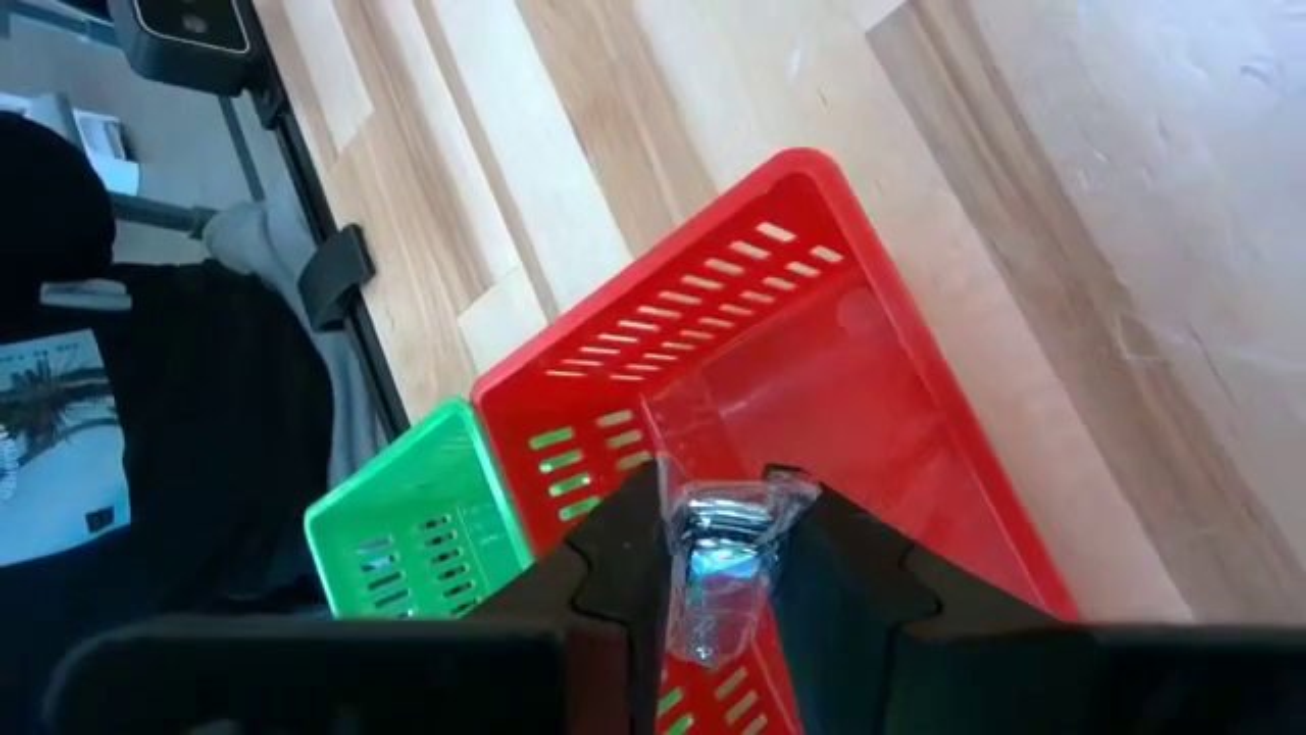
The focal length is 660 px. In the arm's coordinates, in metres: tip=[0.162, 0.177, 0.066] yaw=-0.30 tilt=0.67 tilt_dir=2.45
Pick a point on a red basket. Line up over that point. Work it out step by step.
Red basket: pixel (745, 358)
Spot straight below the gripper: (873, 414)
Offset right in the image ≈ -0.037 m
Offset up in the image ≈ 0.012 m
Image right, in the arm's axes = (cos(yaw), sin(yaw)) = (cos(-0.30), sin(-0.30)) = (0.955, -0.296)
Image up, in the arm's axes = (-sin(yaw), cos(yaw)) = (0.296, 0.955)
Move = offset right * image right + offset up * image up = -0.037 * (0.955, -0.296) + 0.012 * (0.296, 0.955) = (-0.032, 0.022) m
Goal = tip + move = (0.162, 0.177) + (-0.032, 0.022) = (0.130, 0.199) m
Length of the move = sqrt((-0.032)^2 + 0.022^2) = 0.039 m
Already lined up (within 0.02 m)? 0.039 >= 0.02, so no
